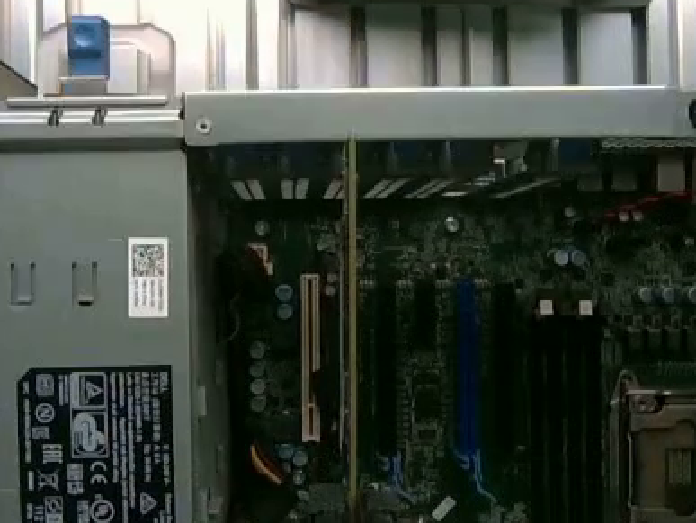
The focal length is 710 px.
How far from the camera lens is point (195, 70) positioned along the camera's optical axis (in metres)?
0.388

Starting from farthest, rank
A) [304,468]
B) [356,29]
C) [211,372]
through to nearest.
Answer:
[356,29], [304,468], [211,372]

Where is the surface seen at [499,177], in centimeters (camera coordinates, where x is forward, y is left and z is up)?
(29.6, -6.1, 3.5)

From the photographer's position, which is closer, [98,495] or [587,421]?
[98,495]

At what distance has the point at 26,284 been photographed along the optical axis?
221 millimetres

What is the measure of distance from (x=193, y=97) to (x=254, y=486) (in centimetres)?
21.3

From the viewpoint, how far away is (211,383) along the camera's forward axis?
286 millimetres

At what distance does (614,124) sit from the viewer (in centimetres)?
23.3

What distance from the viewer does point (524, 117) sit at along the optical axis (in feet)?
0.755

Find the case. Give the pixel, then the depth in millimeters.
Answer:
[448, 115], 228 millimeters

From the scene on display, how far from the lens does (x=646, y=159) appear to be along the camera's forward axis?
0.366 metres

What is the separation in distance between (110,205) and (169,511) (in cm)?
10.1

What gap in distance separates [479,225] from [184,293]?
20.0 cm

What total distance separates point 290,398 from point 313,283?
6.3 centimetres

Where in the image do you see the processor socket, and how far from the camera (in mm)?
(673,453), 384 mm

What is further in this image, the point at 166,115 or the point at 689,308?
the point at 689,308

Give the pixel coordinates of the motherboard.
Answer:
[518, 365]

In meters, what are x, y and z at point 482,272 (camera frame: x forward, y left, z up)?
(0.381, -0.071, -0.006)

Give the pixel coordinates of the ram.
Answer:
(351, 327)

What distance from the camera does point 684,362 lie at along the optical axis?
0.388m

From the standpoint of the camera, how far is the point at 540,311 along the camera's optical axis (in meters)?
0.364
